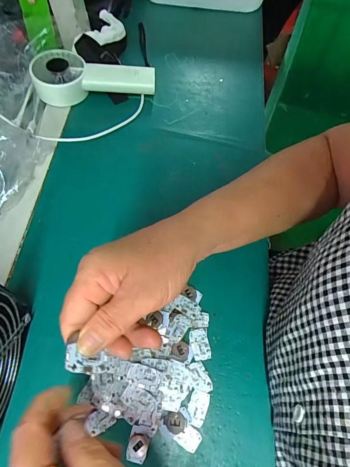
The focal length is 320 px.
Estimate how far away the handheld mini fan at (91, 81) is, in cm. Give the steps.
Opposite edges: (30, 77), (155, 77)
Actual span ≈ 18.9 cm
Span in the image = 155 - 30 = 125 px
Depth = focal length · actual span / span in the image = 320 · 18.9 / 125 = 48.4 cm
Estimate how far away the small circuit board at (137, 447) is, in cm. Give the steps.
Opposite edges: (142, 426), (134, 463)
Actual span ≈ 3.6 cm
Span in the image = √((142 - 134)² + (463 - 426)²) = 38 px
Depth = focal length · actual span / span in the image = 320 · 3.6 / 38 = 30.3 cm
